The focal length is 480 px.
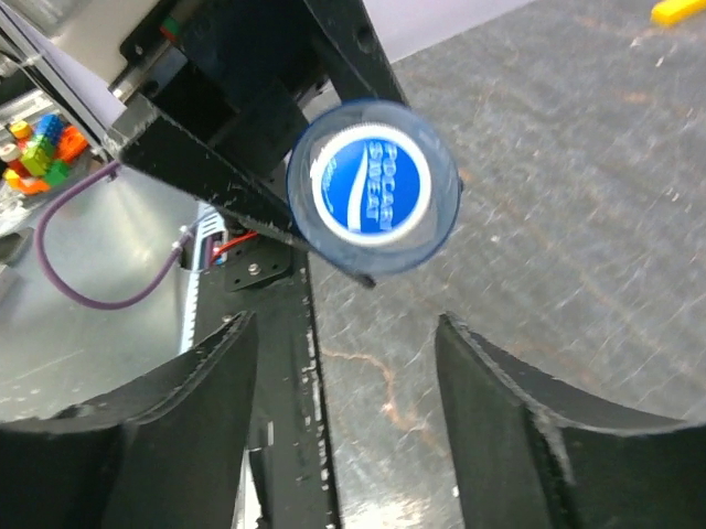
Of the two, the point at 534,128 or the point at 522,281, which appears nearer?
the point at 522,281

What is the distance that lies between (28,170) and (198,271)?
44.0 cm

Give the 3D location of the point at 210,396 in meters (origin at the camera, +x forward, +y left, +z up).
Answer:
(0.096, 0.029, -0.027)

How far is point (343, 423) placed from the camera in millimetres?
329

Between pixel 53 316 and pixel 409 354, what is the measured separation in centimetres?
42.9

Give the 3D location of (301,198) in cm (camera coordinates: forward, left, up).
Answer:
(16.2, 1.7, 2.2)

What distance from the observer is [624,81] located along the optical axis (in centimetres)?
45.3

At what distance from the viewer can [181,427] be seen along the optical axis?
8.1 cm

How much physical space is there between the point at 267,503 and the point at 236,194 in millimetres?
227

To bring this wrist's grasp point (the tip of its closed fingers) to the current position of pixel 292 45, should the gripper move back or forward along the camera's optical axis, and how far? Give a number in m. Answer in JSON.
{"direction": "forward", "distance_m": 0.036}

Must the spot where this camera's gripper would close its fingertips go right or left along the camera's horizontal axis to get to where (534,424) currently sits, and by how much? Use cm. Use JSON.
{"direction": "right", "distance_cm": 2.8}

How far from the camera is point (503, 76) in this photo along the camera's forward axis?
53.0cm

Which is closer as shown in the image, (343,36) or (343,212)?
(343,212)

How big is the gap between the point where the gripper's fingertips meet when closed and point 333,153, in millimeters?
53

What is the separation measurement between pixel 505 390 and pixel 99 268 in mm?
589

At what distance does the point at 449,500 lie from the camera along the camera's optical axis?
10.79 inches

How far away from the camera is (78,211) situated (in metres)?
0.69

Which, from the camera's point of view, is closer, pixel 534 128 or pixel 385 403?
pixel 385 403

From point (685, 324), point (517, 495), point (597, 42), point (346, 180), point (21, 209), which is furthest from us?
point (21, 209)

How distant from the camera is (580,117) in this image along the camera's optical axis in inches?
17.41

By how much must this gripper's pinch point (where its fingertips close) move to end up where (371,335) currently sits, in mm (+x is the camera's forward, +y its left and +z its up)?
(219, -16, -38)

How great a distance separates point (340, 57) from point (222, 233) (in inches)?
14.96

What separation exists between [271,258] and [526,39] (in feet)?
1.31

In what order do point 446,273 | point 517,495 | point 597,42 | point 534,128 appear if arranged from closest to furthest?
point 517,495, point 446,273, point 534,128, point 597,42

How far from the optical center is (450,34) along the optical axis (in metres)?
0.65

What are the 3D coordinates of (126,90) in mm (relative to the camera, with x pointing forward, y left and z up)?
(156, 75, 57)

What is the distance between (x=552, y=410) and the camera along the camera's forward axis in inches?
2.87
